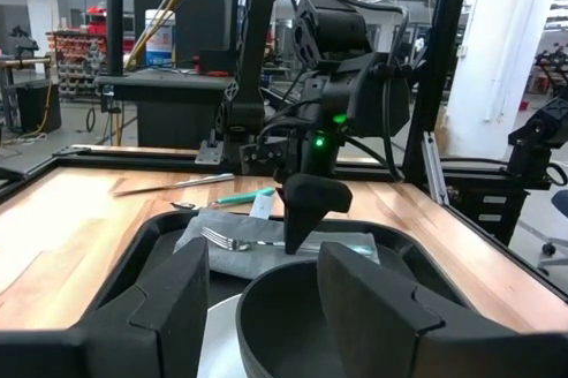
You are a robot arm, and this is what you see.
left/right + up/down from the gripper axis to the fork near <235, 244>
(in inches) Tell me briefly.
Shift 0.2 in left and 6.3 in down.
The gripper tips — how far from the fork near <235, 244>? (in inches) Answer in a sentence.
The fork near <235, 244> is located 13.4 in from the end effector's fingertips.
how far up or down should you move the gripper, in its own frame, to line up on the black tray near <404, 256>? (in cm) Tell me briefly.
Shift 19.3 cm down.
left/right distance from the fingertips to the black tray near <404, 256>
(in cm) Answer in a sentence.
The off-center distance of the black tray near <404, 256> from the gripper centerline is 21.7 cm right.
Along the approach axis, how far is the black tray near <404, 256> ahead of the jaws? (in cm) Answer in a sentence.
Only counting the approach direction, the black tray near <404, 256> is forward of the fingertip plane by 33.1 cm.
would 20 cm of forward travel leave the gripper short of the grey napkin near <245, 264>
Yes.
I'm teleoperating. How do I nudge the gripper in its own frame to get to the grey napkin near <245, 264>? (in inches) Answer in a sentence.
It's 0.3 in right, 6.7 in down and 10.8 in forward in the gripper's frame.
